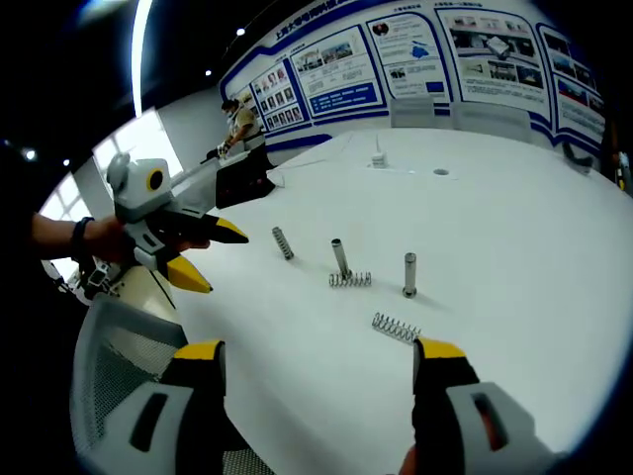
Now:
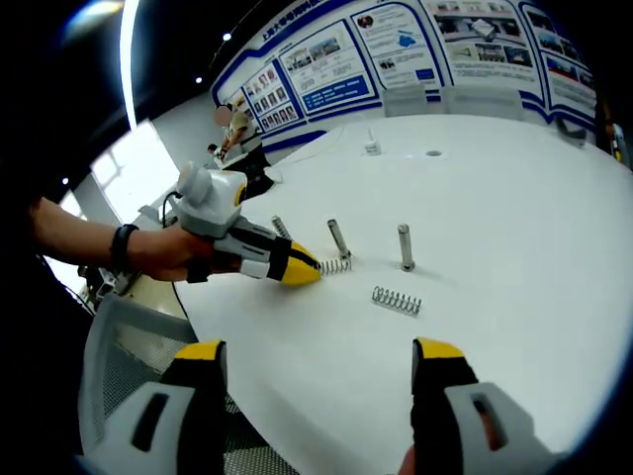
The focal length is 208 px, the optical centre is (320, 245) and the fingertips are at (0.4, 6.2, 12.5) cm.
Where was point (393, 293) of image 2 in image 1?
[393, 320]
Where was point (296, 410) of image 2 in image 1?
[289, 411]
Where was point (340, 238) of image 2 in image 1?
[343, 259]
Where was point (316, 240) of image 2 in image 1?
[316, 257]
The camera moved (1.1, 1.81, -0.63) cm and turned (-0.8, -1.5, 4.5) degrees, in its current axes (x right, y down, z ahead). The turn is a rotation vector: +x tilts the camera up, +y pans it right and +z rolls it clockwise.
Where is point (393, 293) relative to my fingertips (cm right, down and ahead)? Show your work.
In image 1: (393, 320)
Lens distortion: too large to triangulate
Estimated depth ≈ 19.8 cm
Right of the camera ≈ 7.4 cm
Down from the camera ≈ 4.9 cm
Offset = (right, down, depth) − fingertips = (7.4, 4.9, 19.8) − (0.4, 6.2, 12.5) = (7.0, -1.3, 7.3) cm
Would closing now pinch that exact spot? no
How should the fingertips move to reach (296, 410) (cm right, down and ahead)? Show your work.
In image 1: (289, 411)
Lens distortion: too large to triangulate
Estimated depth ≈ 14.5 cm
Right of the camera ≈ -2.2 cm
Down from the camera ≈ 15.0 cm
Offset = (right, down, depth) − fingertips = (-2.2, 15.0, 14.5) − (0.4, 6.2, 12.5) = (-2.6, 8.8, 2.0) cm
Would closing now pinch that exact spot? no
